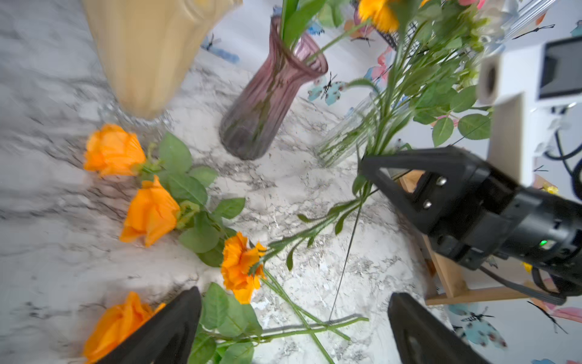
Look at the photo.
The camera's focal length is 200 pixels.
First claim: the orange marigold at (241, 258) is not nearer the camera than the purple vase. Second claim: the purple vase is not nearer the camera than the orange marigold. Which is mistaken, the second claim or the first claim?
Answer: The first claim
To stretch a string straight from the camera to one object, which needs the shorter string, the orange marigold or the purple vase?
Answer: The orange marigold
